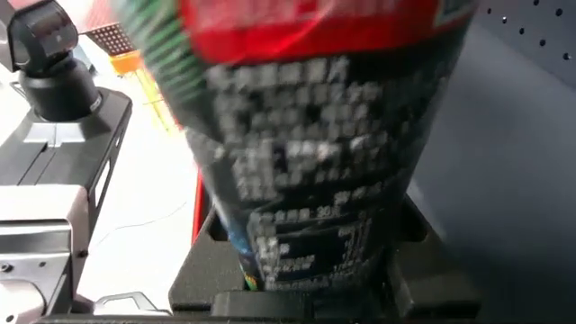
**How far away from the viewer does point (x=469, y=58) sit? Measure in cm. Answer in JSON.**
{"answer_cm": 30.4}

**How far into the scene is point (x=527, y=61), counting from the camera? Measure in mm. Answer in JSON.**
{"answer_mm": 265}

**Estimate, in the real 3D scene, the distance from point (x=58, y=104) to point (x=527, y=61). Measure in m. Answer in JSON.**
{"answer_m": 0.567}

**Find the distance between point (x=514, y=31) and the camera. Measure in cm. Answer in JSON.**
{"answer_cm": 27.5}

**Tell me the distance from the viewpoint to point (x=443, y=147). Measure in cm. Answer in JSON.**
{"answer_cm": 22.9}

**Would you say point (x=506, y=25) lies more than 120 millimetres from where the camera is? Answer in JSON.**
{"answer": true}

